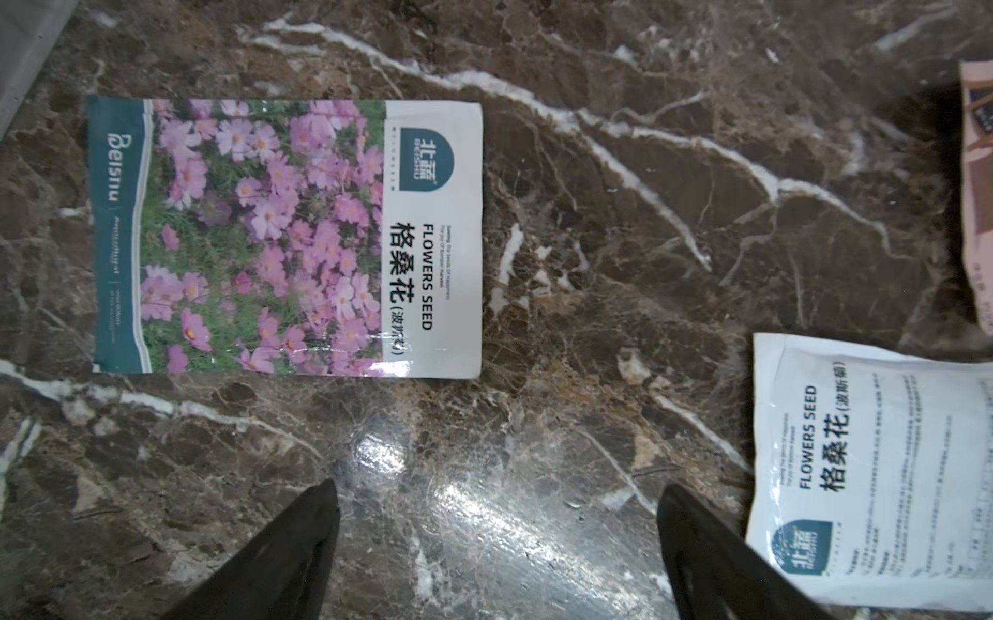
What's the left-right and up-down distance between where the gripper is pointing and the purple-flower packet?
(1) 93 mm left and 45 mm down
(2) 93 mm right and 45 mm up
(3) 93 mm left and 45 mm up
(4) 93 mm right and 45 mm down

(3)

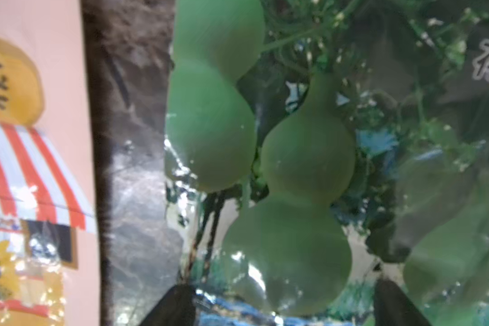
What's the left-right and up-down distance between where the gripper is pointing and the glossy green gourd-print seed packet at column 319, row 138?
(1) 10 mm right and 48 mm up
(2) 10 mm right and 48 mm down

(1)

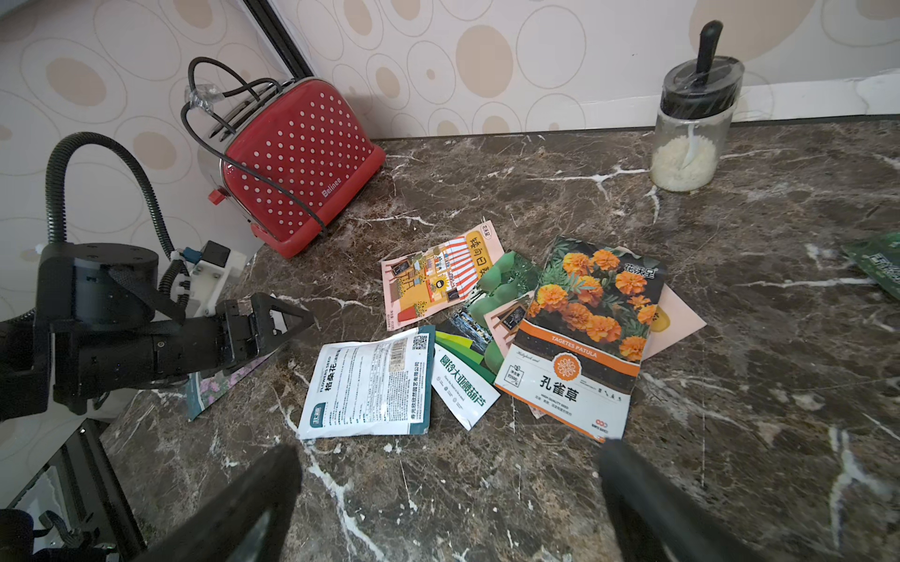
What's the left-right and up-down distance between where the gripper is pointing and the spoon at column 690, row 143?
(1) 245 mm right and 60 mm down
(2) 245 mm left and 60 mm down
(3) 245 mm left and 60 mm up
(4) 245 mm right and 60 mm up

(4)

